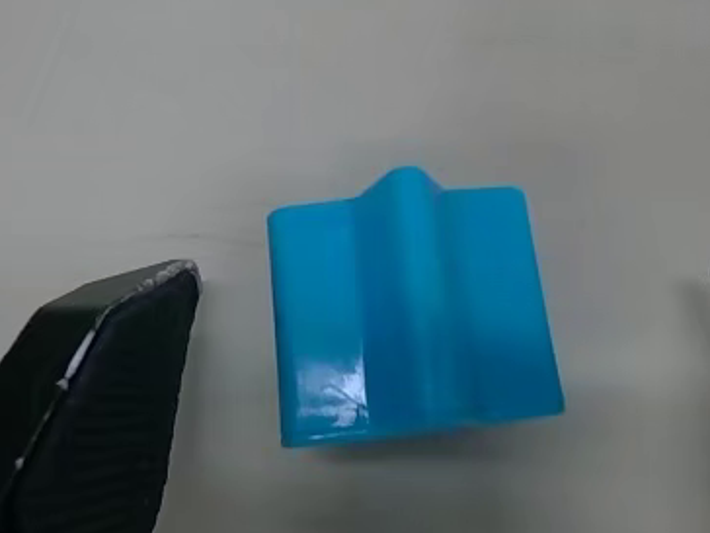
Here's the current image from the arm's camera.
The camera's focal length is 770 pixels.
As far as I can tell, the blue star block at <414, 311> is 84 mm from the camera.
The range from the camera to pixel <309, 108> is 116 mm.
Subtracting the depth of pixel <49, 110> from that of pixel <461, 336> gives -29 mm.
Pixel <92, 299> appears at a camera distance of 80 mm.
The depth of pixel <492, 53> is 118 mm.
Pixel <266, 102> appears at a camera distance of 116 mm.
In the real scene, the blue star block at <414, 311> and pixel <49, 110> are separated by 68 mm, point to point.
